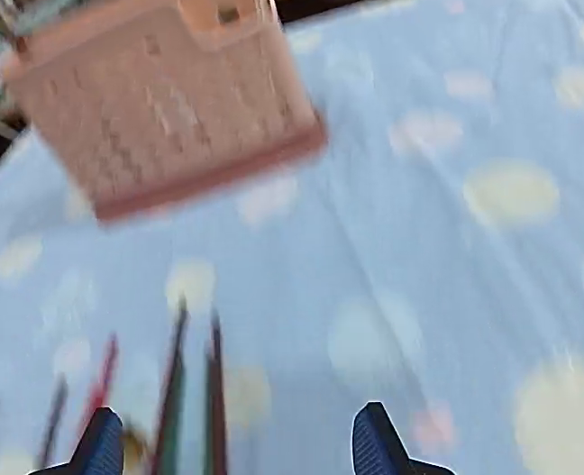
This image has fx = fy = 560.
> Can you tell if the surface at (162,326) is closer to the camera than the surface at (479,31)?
yes
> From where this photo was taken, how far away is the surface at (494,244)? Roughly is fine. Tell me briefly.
27 cm.
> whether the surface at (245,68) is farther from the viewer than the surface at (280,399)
yes
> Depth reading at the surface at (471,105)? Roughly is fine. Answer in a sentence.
The depth is 36 cm.
